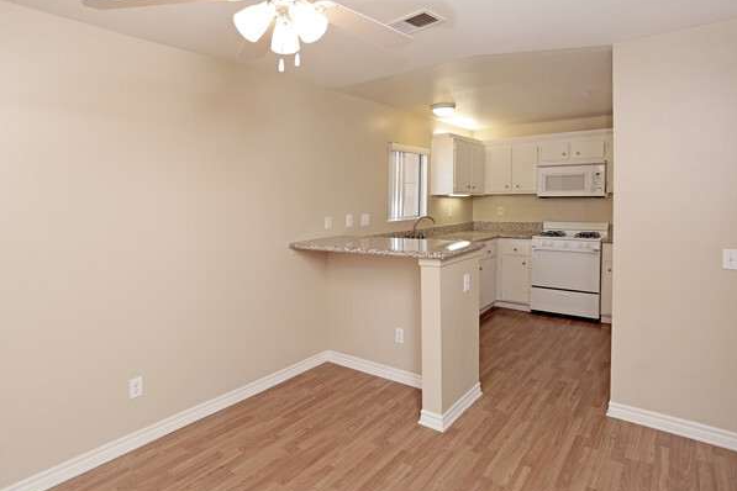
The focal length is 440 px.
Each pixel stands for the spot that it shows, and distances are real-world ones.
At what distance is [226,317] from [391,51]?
6.82ft

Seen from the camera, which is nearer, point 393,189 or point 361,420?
point 361,420

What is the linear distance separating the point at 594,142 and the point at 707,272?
289 centimetres

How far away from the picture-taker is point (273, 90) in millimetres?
3232

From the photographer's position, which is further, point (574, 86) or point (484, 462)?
point (574, 86)

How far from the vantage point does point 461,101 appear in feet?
14.0

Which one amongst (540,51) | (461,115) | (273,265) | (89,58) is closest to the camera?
(89,58)

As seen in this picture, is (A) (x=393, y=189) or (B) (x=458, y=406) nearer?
(B) (x=458, y=406)

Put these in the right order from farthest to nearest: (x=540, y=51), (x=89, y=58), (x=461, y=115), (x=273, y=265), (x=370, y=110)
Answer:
1. (x=461, y=115)
2. (x=370, y=110)
3. (x=273, y=265)
4. (x=540, y=51)
5. (x=89, y=58)

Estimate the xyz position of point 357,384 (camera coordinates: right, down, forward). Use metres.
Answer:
(-0.08, 1.06, 3.35)

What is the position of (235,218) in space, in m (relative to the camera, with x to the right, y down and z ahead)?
(-0.92, -0.18, 3.04)

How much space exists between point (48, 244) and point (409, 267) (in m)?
2.18

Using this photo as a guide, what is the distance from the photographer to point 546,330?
14.9 feet

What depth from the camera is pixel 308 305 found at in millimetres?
3626

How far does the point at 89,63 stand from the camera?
7.60ft

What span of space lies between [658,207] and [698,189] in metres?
0.21

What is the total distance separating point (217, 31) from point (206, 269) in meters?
1.44

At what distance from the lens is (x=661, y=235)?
2531mm

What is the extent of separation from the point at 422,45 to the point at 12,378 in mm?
2791

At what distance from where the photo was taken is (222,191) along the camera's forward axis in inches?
116

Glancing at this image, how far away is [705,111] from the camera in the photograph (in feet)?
7.74

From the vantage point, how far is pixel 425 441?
2552 millimetres

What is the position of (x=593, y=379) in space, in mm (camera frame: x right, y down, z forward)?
(1730, 1030, 3316)
